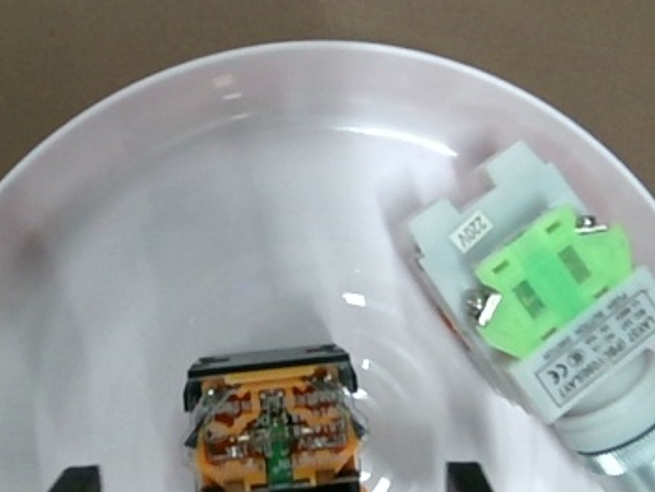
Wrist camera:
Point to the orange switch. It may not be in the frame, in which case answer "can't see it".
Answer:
(272, 446)
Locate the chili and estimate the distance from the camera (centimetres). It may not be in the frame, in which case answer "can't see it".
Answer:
can't see it
